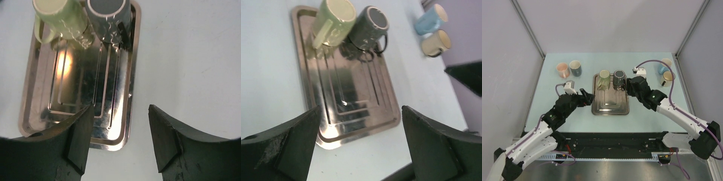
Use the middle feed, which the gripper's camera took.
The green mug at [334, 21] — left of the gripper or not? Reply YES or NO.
YES
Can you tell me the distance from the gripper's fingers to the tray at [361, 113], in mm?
228
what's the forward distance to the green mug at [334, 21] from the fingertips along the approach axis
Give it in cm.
23.2
